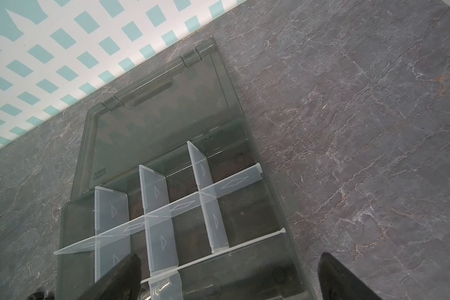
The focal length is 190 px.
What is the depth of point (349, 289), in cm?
7.1
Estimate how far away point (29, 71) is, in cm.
40.2
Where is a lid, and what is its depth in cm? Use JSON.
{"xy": [182, 100], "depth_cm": 33.9}
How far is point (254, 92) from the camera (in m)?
0.297
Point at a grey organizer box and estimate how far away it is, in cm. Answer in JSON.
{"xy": [153, 191], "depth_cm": 25.0}
